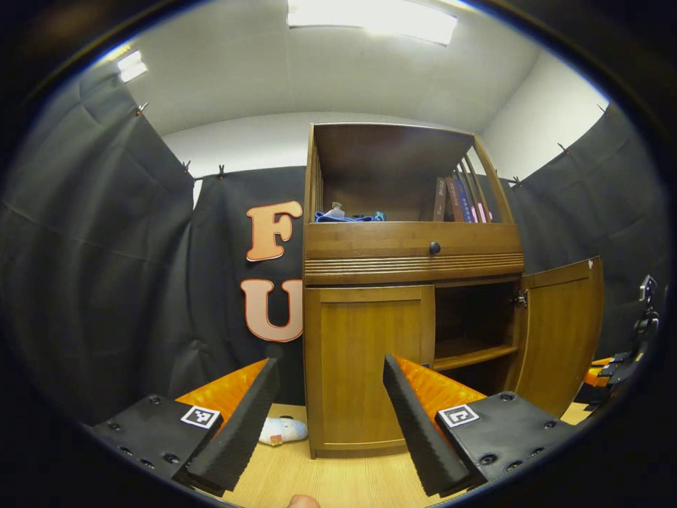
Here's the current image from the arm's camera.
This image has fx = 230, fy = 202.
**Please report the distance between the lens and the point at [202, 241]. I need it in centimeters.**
The point at [202, 241] sits about 99.1 cm away.

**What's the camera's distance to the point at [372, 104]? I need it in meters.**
Around 2.217 m.

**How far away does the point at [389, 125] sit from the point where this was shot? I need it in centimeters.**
Around 66.6 cm.

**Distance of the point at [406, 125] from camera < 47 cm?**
Nope

